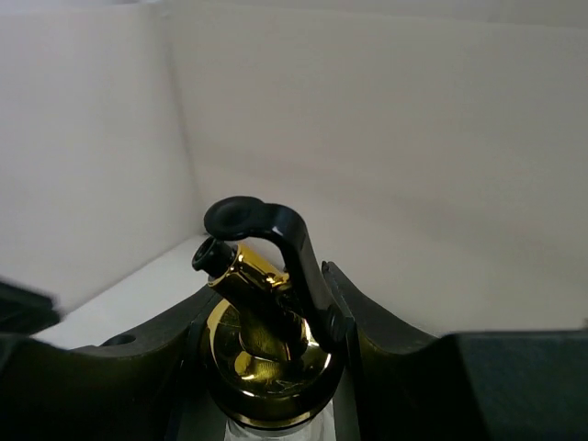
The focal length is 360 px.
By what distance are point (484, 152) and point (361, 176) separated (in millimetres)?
208

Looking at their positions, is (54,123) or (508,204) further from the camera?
(54,123)

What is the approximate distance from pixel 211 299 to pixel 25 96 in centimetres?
69.6

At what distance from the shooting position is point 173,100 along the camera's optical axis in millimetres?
830

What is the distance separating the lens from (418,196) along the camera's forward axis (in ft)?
2.000

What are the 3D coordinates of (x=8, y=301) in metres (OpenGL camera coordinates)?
(-0.258, -0.071, -0.322)

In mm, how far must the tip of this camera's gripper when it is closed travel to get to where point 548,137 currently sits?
477

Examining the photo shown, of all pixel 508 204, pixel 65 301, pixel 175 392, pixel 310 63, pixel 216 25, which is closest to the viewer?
pixel 175 392

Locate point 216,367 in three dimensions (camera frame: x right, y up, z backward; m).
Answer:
(-0.020, -0.036, -0.090)

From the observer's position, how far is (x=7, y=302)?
321mm

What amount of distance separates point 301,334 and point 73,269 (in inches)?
32.77

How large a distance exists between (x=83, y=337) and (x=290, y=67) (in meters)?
0.660

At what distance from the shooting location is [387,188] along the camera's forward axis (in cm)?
63.8

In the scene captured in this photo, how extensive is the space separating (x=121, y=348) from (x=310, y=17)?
62.2 cm

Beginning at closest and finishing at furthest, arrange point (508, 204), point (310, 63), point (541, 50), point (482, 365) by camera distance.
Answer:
point (482, 365) → point (541, 50) → point (508, 204) → point (310, 63)

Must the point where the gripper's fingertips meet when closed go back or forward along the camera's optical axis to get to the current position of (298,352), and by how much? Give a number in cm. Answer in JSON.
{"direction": "back", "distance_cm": 6.1}

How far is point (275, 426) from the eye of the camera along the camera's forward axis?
3.37 inches

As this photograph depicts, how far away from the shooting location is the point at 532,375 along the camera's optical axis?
31mm

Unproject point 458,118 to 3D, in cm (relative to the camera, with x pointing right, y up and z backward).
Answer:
(23.4, 15.0, -51.7)

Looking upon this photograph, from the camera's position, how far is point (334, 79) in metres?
0.600

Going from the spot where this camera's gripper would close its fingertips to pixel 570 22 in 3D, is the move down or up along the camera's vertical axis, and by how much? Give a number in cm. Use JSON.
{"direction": "up", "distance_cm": 24.6}

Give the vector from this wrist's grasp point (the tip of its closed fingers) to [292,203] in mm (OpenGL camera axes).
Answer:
(-2, 62, -642)

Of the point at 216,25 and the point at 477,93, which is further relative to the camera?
the point at 216,25

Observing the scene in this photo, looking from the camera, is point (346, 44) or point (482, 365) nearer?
point (482, 365)

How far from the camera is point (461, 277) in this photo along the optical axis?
635 millimetres

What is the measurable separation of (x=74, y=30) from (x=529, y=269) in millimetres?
855

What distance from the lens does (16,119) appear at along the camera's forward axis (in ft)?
1.967
